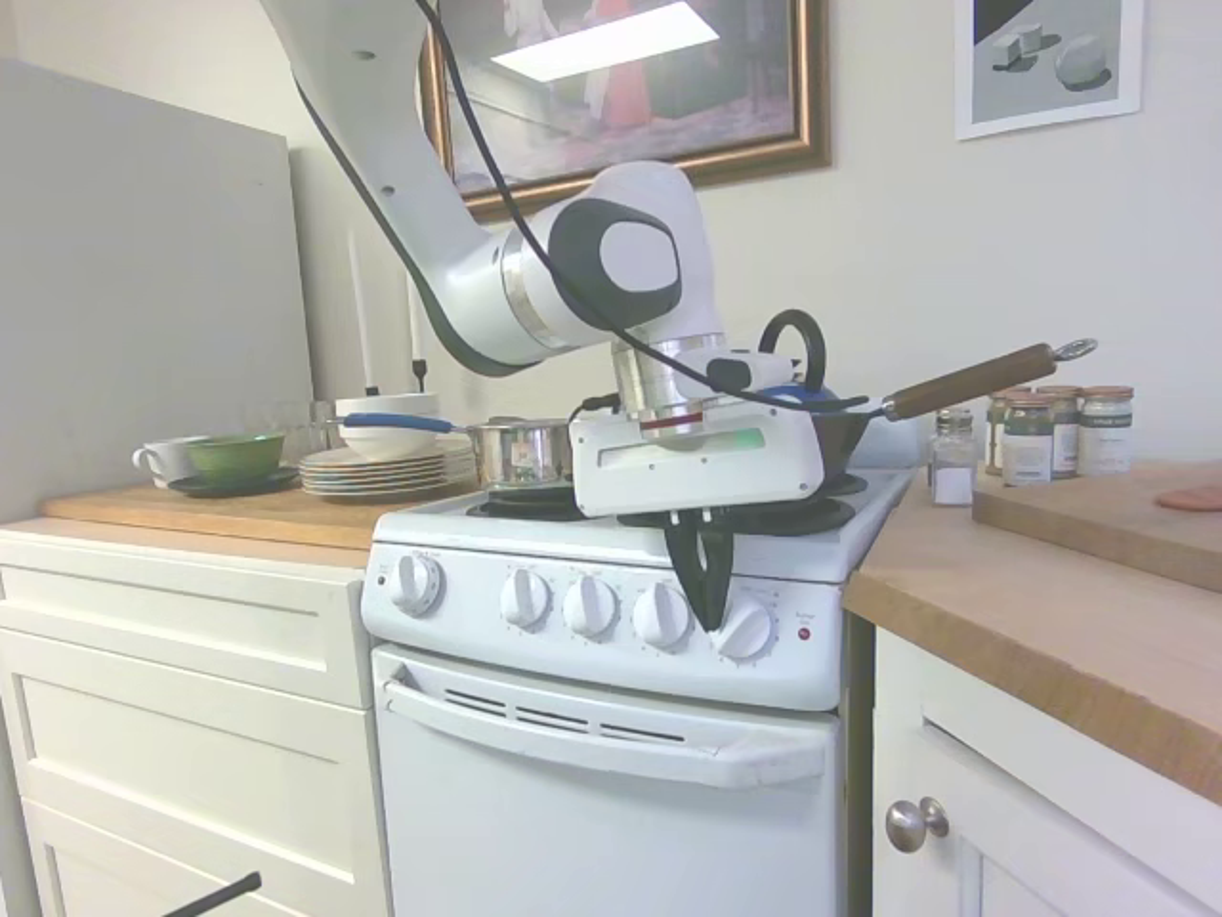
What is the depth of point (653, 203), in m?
0.52
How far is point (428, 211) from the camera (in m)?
0.52
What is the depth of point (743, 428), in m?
0.54
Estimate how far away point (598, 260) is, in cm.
45.6
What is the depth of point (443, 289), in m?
0.53
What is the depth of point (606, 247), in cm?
46.1
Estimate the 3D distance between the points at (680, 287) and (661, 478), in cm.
14.8
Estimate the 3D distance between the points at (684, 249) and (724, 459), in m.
0.15
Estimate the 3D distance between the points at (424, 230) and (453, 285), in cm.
4.1
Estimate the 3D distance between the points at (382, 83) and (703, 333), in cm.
25.8
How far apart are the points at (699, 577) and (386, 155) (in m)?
0.37
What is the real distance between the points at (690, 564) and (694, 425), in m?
0.11
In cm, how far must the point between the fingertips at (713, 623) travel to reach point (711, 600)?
2.5
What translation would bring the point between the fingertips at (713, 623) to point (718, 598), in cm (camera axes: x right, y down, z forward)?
0.2, -2.3, -1.7
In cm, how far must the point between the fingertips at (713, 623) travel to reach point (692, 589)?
3.4
